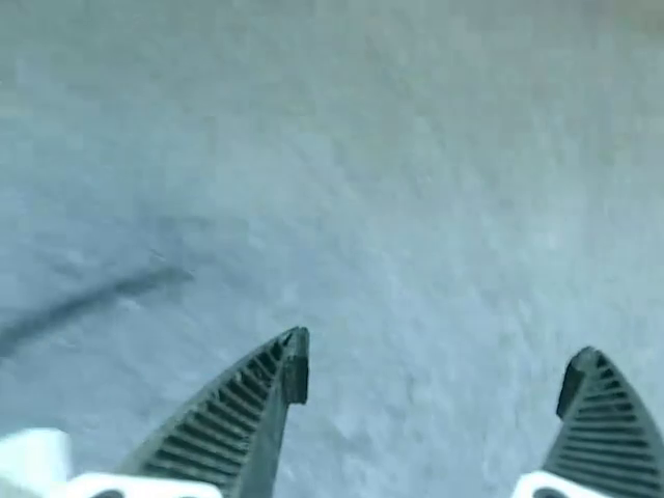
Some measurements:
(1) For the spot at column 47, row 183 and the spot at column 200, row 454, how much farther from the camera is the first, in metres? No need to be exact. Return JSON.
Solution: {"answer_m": 0.18}
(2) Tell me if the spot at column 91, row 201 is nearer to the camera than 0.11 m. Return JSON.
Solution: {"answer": false}
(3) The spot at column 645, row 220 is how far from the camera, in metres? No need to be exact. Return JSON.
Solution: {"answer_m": 0.27}
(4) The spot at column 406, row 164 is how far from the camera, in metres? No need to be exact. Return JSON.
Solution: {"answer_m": 0.27}
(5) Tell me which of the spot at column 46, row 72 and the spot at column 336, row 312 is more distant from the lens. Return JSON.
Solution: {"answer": "spot at column 46, row 72"}
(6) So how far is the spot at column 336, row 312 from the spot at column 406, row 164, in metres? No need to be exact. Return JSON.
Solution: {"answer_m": 0.10}
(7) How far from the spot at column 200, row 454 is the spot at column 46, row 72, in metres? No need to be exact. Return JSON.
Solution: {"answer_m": 0.29}
